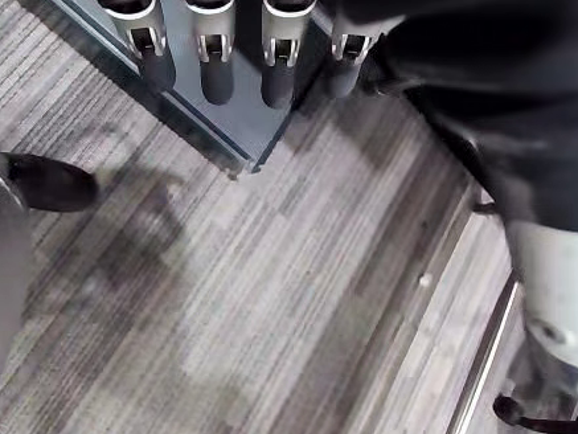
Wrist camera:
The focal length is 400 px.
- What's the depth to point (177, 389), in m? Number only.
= 0.602
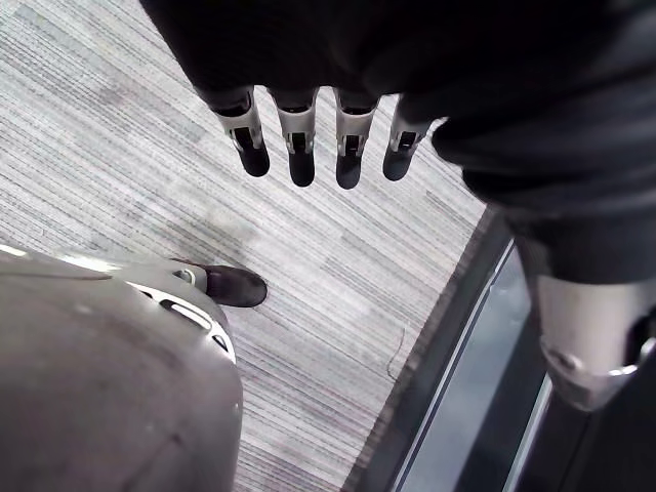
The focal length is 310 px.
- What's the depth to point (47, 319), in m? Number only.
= 0.091
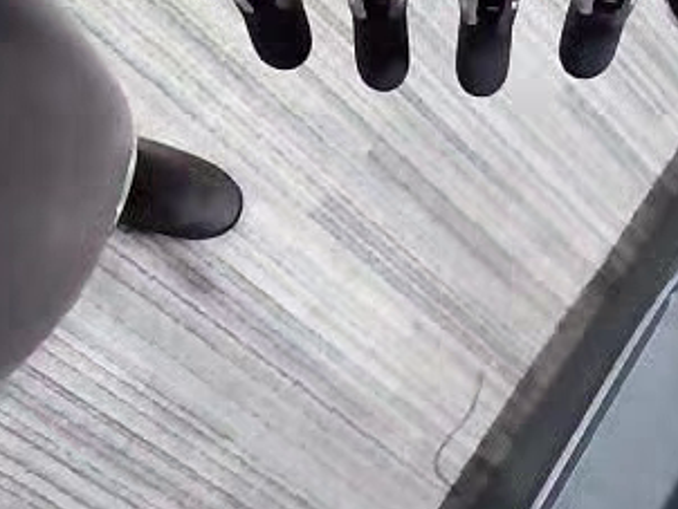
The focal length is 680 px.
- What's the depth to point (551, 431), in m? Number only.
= 0.539
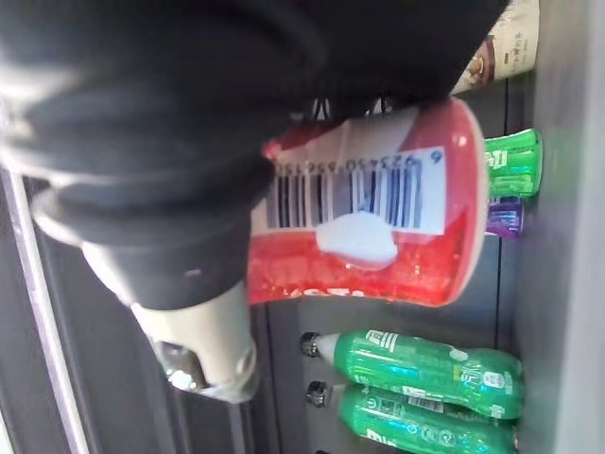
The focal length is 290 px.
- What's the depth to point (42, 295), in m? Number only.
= 0.251
